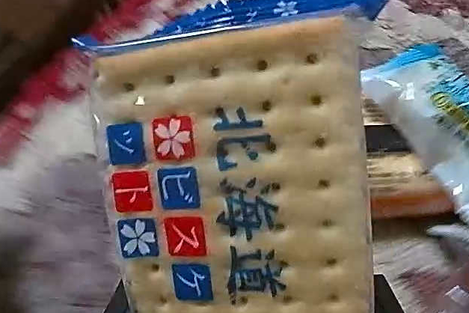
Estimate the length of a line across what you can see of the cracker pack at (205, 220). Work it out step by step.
Physical span ≈ 5.7 cm
Edges: (109, 218), (370, 225)
Apparent span = √((370 − 109)² + (225 − 218)²) = 261 px
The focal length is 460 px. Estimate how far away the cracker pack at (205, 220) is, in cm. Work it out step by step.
Distance from the camera = focal length × physical span / apparent span = 460 × 5.7 / 261 = 10.0 cm
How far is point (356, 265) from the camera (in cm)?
9.0
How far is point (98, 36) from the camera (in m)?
0.296
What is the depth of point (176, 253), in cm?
9.7
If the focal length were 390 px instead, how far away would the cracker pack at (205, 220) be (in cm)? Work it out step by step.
Distance from the camera = focal length × physical span / apparent span = 390 × 5.7 / 261 = 8.5 cm
